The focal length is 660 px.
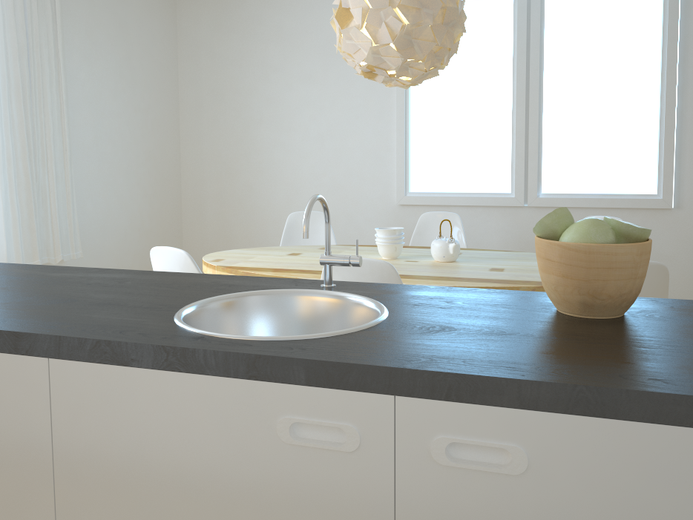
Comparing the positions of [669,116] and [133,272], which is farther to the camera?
[669,116]

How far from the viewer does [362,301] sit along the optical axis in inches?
53.9

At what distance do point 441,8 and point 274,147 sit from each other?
2.59 metres

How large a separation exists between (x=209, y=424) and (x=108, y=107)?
4057mm

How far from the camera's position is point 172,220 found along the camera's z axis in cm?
543

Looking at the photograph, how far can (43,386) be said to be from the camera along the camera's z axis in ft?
3.72

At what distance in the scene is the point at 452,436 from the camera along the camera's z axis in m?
0.92

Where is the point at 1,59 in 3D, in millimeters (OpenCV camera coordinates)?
(-1916, -1112, 3567)

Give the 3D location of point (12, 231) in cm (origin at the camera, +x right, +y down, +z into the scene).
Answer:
(-189, -16, 370)

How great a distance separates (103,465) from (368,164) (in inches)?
160

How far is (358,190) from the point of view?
5.06 m

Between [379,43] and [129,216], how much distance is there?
2.76 m

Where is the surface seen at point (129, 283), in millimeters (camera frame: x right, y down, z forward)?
(-515, 56, 1562)

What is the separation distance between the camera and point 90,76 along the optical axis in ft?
14.4

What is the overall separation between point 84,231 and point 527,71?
3.25m

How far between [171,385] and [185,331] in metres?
0.11

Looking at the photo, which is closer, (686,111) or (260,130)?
(686,111)

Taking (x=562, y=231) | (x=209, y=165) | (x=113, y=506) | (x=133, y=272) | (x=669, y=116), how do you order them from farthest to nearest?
(x=209, y=165)
(x=669, y=116)
(x=133, y=272)
(x=562, y=231)
(x=113, y=506)

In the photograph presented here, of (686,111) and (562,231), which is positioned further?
(686,111)

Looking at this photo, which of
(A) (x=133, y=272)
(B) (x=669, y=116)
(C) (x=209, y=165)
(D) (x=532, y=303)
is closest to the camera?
(D) (x=532, y=303)

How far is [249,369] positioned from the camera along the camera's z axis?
3.29 ft

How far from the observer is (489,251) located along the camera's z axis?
363 centimetres

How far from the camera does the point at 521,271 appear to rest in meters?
2.99
